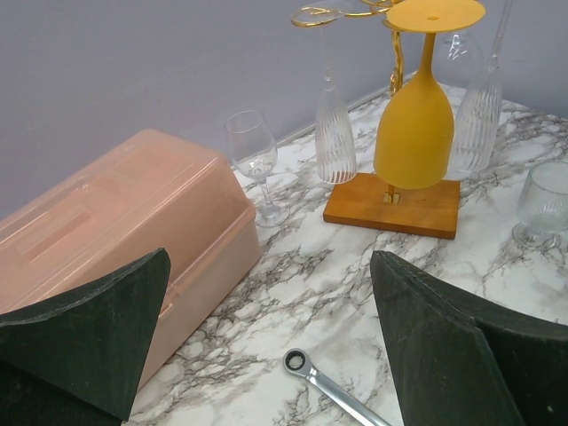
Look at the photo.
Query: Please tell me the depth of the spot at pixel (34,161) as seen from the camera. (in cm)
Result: 58.3 cm
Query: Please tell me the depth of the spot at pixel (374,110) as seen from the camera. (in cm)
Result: 84.5 cm
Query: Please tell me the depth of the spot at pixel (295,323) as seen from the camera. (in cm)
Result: 48.8 cm
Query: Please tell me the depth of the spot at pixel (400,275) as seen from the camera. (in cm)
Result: 11.3 cm
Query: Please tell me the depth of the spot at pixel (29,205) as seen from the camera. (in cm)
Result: 43.5 cm
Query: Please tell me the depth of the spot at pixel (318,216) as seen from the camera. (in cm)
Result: 62.6 cm
